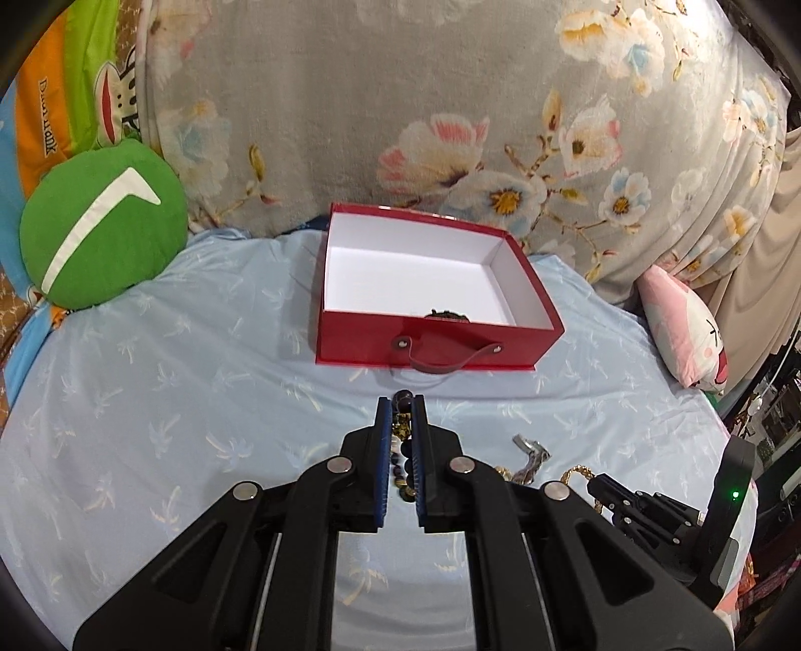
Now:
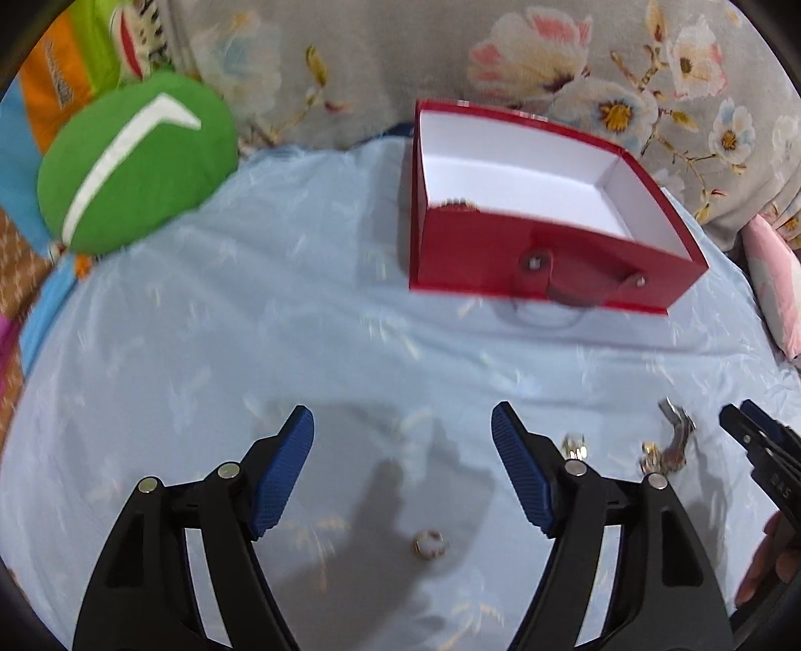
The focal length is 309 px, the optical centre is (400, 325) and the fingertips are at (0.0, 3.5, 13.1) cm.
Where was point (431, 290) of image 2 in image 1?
[331, 363]
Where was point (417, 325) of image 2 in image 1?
[318, 388]
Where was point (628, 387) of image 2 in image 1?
[482, 428]
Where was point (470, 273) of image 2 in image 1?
[358, 351]
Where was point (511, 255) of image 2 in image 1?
[386, 339]
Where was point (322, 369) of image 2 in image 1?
[256, 417]
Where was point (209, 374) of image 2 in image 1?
[178, 418]
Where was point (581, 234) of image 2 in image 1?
[440, 322]
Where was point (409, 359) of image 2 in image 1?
[313, 411]
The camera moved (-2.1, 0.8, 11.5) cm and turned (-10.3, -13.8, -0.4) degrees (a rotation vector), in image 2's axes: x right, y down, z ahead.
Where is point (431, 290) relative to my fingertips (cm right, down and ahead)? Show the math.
In image 1: (331, 363)
Lens distortion: too large to triangulate
Estimated depth ≈ 26.9 cm
Right of the camera = (x - centre x) × depth / focal length = (431 - 400) × 26.9 / 309 = 2.7 cm
Down from the camera = (y - centre y) × depth / focal length = (290 - 325) × 26.9 / 309 = -3.0 cm
Offset = (right, down, depth) - fingertips = (2.7, -3.0, 26.9) - (0.0, 3.5, 13.1) = (2.7, -6.5, 13.8) cm
Is that point where the fingertips would close? no
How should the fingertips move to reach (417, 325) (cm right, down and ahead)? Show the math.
In image 1: (318, 388)
Lens distortion: too large to triangulate
Estimated depth ≈ 24.2 cm
Right of the camera = (x - centre x) × depth / focal length = (417 - 400) × 24.2 / 309 = 1.3 cm
Down from the camera = (y - centre y) × depth / focal length = (325 - 325) × 24.2 / 309 = 0.0 cm
Offset = (right, down, depth) - fingertips = (1.3, 0.0, 24.2) - (0.0, 3.5, 13.1) = (1.3, -3.5, 11.1) cm
Is that point where the fingertips would close? no
